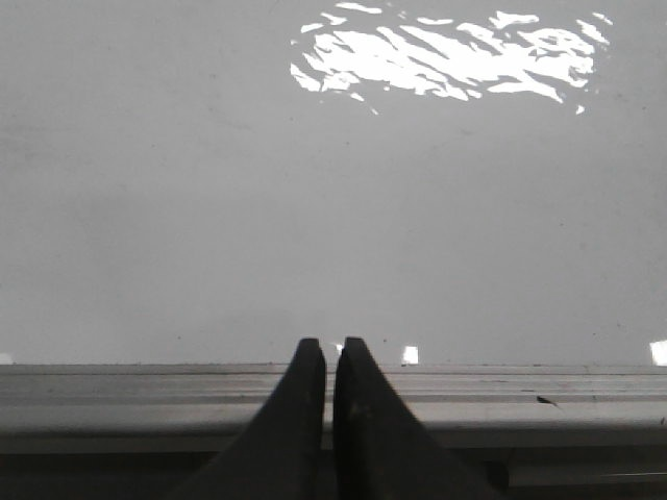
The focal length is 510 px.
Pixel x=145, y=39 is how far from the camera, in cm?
17.0
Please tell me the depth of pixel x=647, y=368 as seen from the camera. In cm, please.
17.4
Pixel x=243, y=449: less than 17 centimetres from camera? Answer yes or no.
Yes
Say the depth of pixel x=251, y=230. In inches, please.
6.6
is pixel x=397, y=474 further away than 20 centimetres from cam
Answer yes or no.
No
